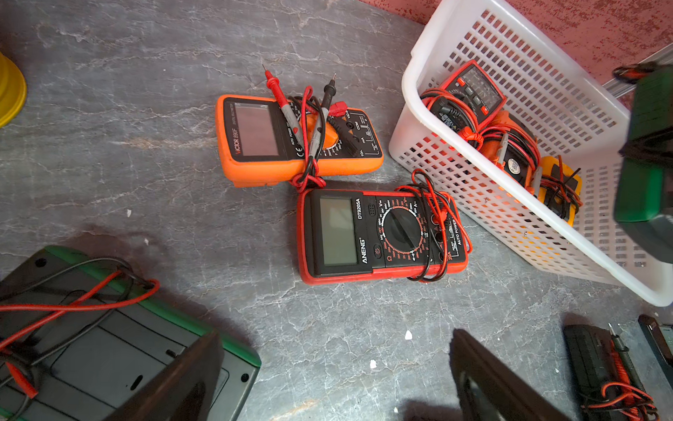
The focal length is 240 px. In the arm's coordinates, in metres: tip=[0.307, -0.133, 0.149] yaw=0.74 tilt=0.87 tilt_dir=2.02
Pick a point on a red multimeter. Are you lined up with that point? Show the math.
Red multimeter: pixel (365, 237)
Going straight down, the gripper lands at: (286, 319)
Offset right in the picture ≈ 0.068 m
Offset up in the picture ≈ 0.070 m
Picture right, in the arm's axes = (cos(yaw), sin(yaw)) = (cos(0.74), sin(0.74)) = (0.738, 0.674)
Picture up, in the arm's axes = (-sin(yaw), cos(yaw)) = (-0.674, 0.738)
Move = offset right * picture right + offset up * picture up = 0.068 * (0.738, 0.674) + 0.070 * (-0.674, 0.738) = (0.003, 0.097) m
Target = tip + move = (0.307, -0.133) + (0.003, 0.097) = (0.310, -0.036) m
Distance to move = sqrt(0.003^2 + 0.097^2) = 0.097 m
Lined up (within 0.02 m)? 0.097 >= 0.02, so no
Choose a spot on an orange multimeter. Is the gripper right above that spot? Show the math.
Orange multimeter: pixel (260, 148)
Going straight down, the gripper lands at: (286, 319)
Offset right in the picture ≈ -0.039 m
Offset up in the picture ≈ 0.136 m
Picture right, in the arm's axes = (cos(yaw), sin(yaw)) = (cos(0.74), sin(0.74)) = (0.738, 0.674)
Picture up, in the arm's axes = (-sin(yaw), cos(yaw)) = (-0.674, 0.738)
Move = offset right * picture right + offset up * picture up = -0.039 * (0.738, 0.674) + 0.136 * (-0.674, 0.738) = (-0.120, 0.074) m
Target = tip + move = (0.307, -0.133) + (-0.120, 0.074) = (0.187, -0.059) m
Distance to move = sqrt((-0.120)^2 + 0.074^2) = 0.141 m
Lined up (within 0.02 m)? 0.141 >= 0.02, so no
